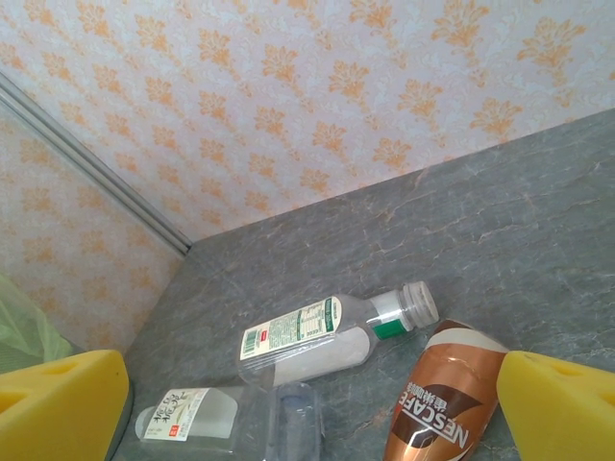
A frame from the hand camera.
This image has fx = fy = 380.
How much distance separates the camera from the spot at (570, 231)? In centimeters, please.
33.7
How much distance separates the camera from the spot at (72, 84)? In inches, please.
25.2
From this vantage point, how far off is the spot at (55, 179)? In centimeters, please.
72.8
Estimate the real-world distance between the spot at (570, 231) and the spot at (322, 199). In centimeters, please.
38.6
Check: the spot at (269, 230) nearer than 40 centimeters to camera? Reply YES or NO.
NO
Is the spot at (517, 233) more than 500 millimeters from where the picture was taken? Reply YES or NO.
NO
